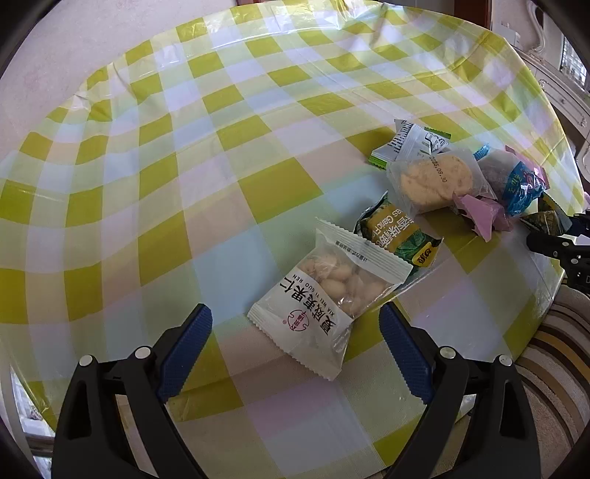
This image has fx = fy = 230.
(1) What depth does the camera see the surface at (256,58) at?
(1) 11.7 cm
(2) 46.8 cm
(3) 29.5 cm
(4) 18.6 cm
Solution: (3) 29.5 cm
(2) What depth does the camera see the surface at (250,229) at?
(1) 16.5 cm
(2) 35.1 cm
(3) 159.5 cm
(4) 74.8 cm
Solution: (1) 16.5 cm
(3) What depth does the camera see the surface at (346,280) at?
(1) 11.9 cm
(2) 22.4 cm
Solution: (1) 11.9 cm
